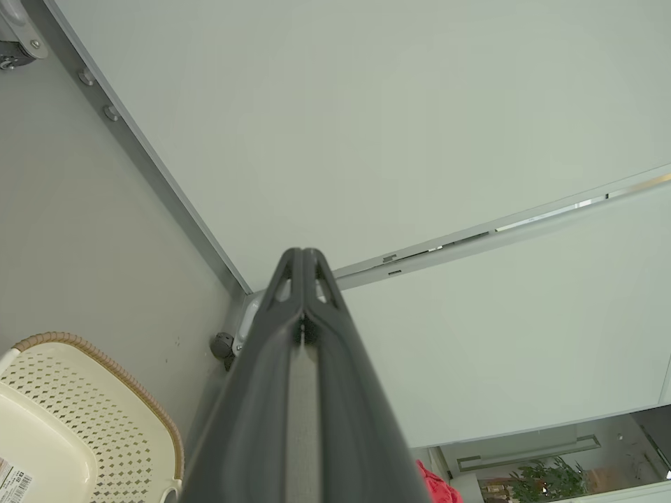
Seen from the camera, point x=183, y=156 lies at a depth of 74.1 cm.
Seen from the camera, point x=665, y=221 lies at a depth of 87.8 cm.
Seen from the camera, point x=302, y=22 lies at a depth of 60.4 cm.
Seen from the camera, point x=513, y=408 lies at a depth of 132.5 cm.
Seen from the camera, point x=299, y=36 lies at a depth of 61.7 cm.
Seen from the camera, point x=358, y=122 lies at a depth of 71.6 cm.
